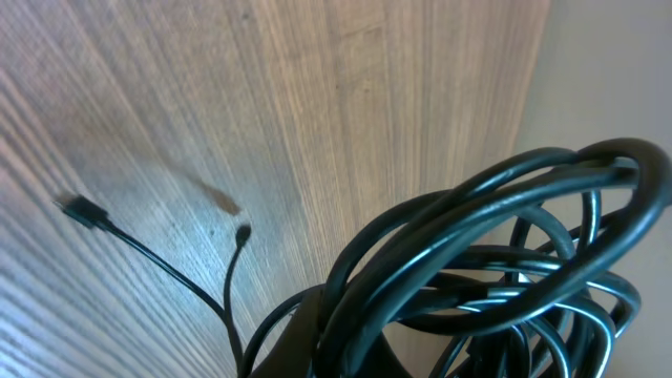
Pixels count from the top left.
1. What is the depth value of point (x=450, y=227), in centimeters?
7.0 cm.
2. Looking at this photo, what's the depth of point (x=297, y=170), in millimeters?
Approximately 271 mm.
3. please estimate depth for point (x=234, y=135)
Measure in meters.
Somewhere near 0.222 m.
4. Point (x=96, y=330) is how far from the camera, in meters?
About 0.221 m.
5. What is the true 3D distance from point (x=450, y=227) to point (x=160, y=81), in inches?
Around 6.8 in.
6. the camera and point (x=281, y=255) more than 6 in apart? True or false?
True
